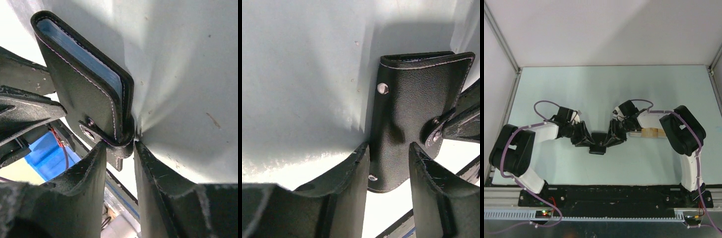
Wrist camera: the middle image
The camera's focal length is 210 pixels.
Operator: Tell me the sideways offset of the card holder at (417, 94) relative to the end effector. (in m) No need to be exact. Answer in a sentence.
Robot: It comes to 0.02 m right.
